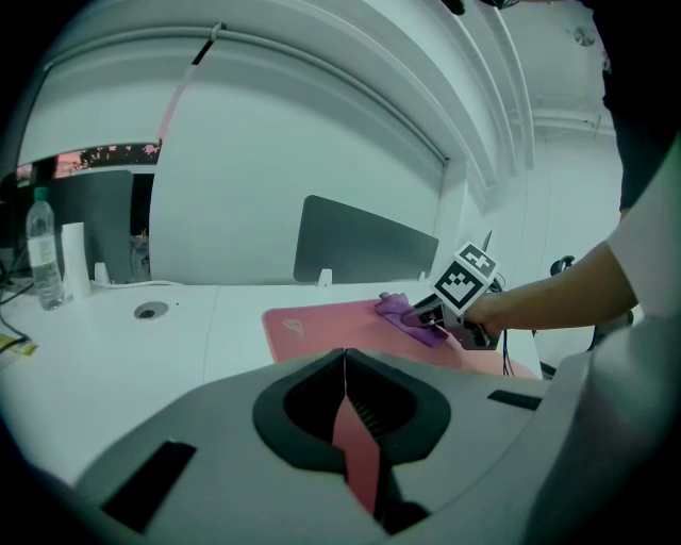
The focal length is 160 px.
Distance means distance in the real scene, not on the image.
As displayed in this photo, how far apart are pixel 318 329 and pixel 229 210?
53.2cm

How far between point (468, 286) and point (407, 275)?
1.883ft

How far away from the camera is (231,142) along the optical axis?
41.0cm

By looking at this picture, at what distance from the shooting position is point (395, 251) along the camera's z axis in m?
0.630

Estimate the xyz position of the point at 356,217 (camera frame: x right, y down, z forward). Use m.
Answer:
(0.045, -0.164, 0.472)

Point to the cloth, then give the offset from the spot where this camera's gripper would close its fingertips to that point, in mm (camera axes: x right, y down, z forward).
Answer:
(395, 306), offset (105, 20, 219)

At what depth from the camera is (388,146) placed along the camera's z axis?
772mm

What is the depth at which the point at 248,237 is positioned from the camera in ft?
1.818

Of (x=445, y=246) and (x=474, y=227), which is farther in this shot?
(x=474, y=227)

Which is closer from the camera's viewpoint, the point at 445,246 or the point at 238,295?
the point at 238,295

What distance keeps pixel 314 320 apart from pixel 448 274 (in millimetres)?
238

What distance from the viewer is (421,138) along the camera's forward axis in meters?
0.883

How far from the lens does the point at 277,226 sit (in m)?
0.603

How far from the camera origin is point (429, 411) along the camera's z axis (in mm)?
43

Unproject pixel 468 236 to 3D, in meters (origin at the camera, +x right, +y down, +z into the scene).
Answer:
(1.270, -0.350, 1.354)

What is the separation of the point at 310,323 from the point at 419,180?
3.934 feet

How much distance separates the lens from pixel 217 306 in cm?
26.1
